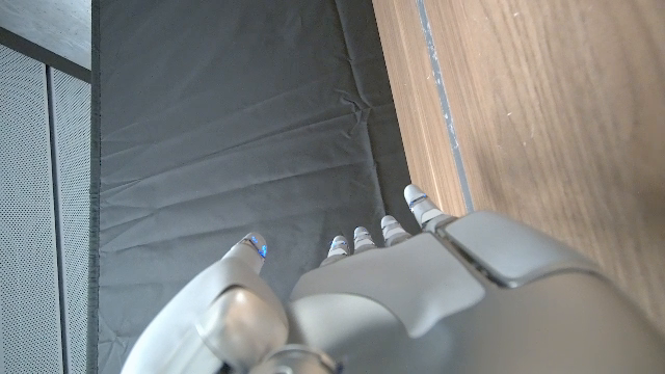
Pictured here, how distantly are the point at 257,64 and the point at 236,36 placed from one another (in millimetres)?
106

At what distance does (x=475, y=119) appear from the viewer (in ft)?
0.653

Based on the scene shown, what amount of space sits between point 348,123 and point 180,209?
458mm

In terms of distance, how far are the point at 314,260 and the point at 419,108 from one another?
340mm

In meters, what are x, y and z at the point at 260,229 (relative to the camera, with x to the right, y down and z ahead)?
(-0.155, 0.076, 0.533)

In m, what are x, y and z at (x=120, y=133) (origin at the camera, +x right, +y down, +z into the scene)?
(-0.586, -0.155, 0.654)

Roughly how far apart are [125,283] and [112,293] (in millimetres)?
41

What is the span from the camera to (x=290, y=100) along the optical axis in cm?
56.1

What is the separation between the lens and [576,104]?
0.358 ft

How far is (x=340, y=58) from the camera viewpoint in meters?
0.551

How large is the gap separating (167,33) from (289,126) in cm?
47.5

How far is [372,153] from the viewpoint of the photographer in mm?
514

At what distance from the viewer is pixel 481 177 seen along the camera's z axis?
0.682 feet

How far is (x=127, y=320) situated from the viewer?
55.8cm

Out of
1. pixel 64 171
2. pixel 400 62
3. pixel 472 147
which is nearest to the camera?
pixel 472 147

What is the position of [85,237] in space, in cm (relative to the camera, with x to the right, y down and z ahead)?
(-111.6, 18.7, 106.8)

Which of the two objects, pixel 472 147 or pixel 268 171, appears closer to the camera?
pixel 472 147

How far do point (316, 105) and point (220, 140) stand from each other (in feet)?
0.839

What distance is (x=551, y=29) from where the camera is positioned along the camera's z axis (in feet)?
0.374

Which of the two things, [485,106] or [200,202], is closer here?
[485,106]

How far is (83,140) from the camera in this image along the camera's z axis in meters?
1.141

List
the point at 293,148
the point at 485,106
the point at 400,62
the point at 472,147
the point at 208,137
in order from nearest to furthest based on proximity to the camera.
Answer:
the point at 485,106 < the point at 472,147 < the point at 400,62 < the point at 293,148 < the point at 208,137

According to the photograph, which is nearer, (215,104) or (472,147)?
(472,147)
